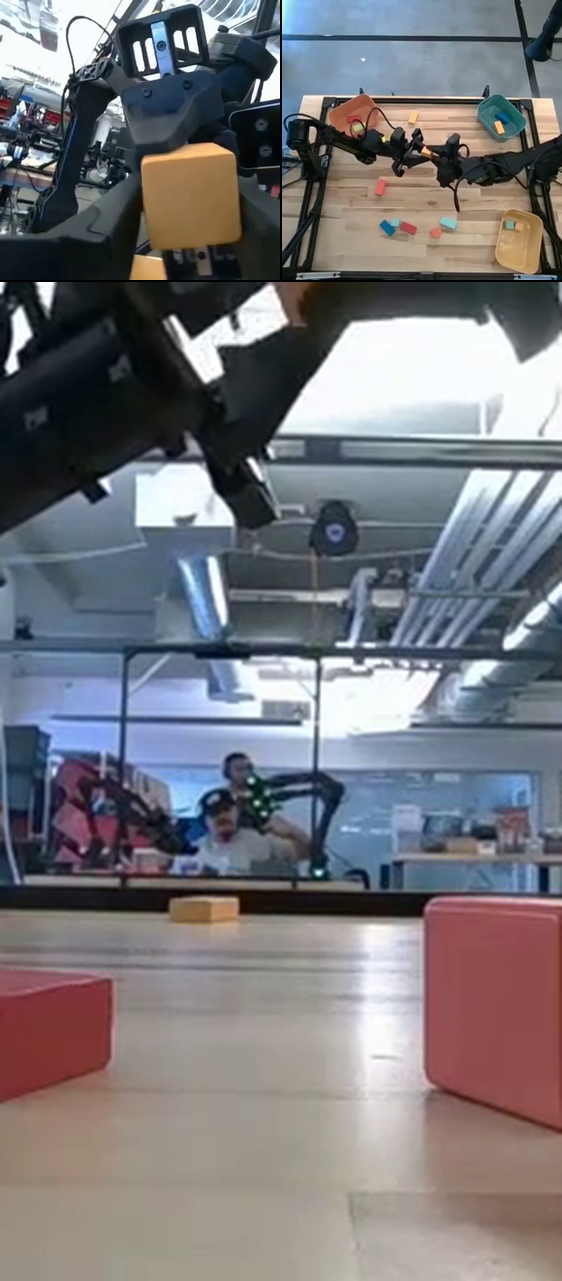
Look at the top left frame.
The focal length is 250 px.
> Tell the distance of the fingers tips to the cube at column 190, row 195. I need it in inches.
1.0 inches
